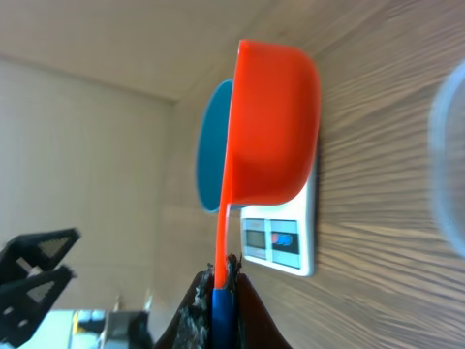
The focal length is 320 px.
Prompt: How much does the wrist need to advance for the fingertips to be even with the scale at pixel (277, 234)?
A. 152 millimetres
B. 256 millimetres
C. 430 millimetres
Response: B

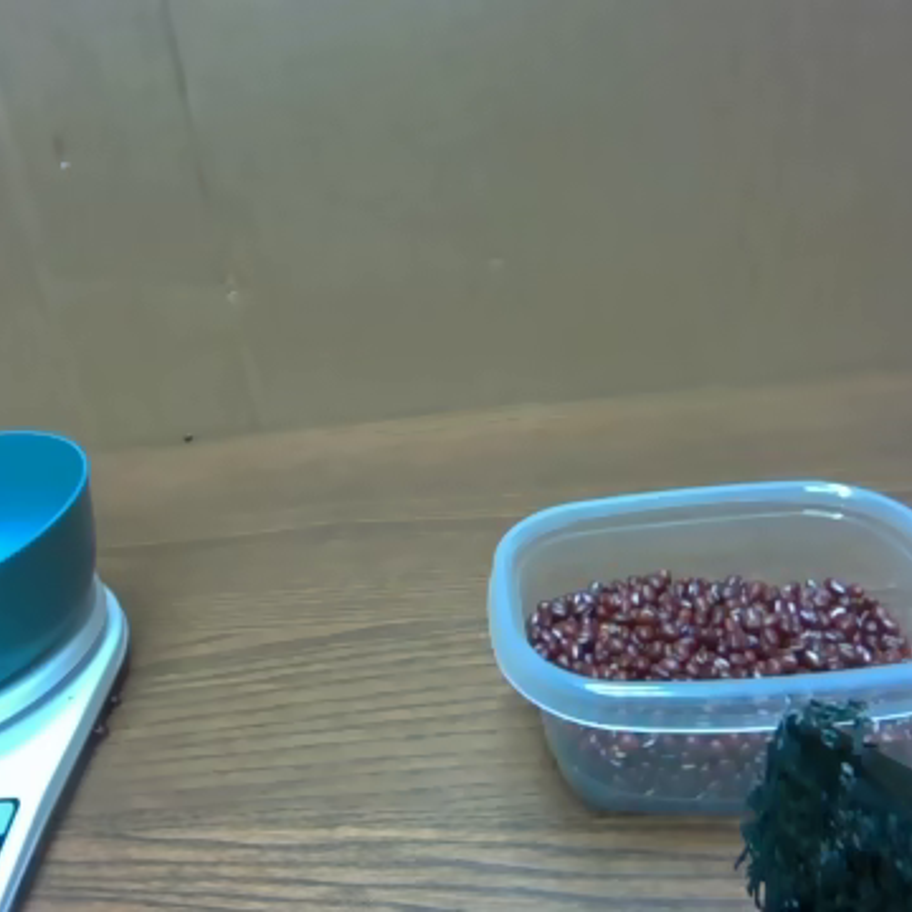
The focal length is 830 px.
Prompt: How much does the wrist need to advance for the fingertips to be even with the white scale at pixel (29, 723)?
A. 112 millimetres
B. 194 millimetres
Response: B

